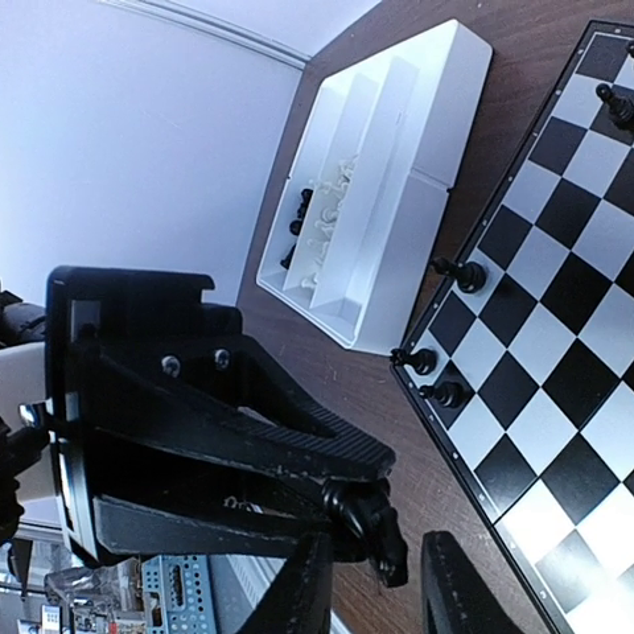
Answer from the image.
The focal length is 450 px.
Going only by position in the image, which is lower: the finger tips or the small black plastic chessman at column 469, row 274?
the finger tips
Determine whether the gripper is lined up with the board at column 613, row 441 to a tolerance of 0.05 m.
nope
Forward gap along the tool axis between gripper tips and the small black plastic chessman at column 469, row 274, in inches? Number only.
7.2
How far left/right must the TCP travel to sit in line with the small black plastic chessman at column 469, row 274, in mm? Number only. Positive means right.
+56
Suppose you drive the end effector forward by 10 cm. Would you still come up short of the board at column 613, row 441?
nope
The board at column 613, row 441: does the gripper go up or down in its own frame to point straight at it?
down
